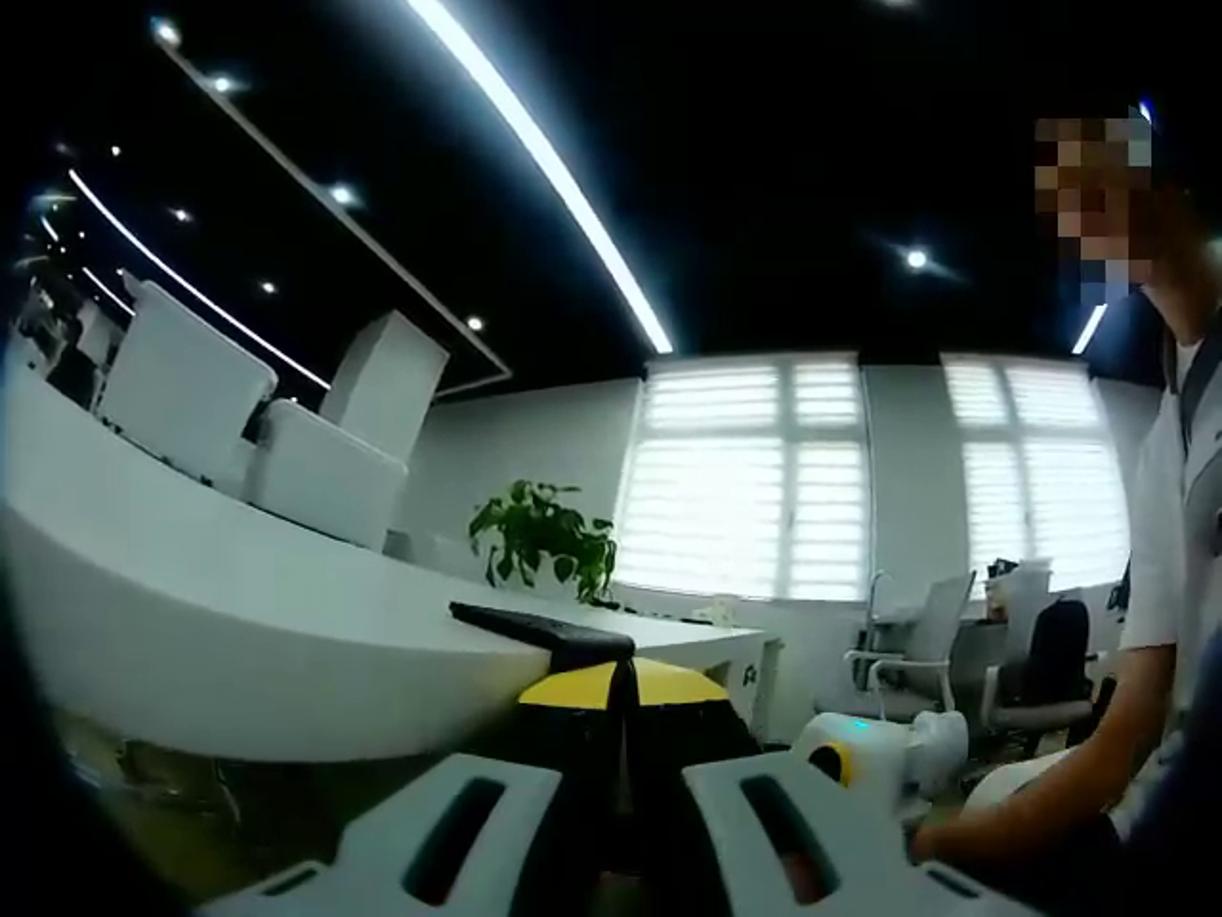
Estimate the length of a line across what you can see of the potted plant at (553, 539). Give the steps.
Actual span: about 41.0 cm
Edges: (468, 524), (615, 551)
Span in pixels = sqrt((615 - 468)^2 + (551 - 524)^2) = 149 px
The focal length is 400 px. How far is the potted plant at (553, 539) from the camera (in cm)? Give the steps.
Depth = focal length * actual span / span in pixels = 400 * 41.0 / 149 = 110.1 cm
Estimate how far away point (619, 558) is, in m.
2.666
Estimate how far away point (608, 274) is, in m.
2.177
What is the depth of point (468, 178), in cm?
192.6
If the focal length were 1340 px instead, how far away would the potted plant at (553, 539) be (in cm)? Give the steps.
Depth = focal length * actual span / span in pixels = 1340 * 41.0 / 149 = 368.7 cm
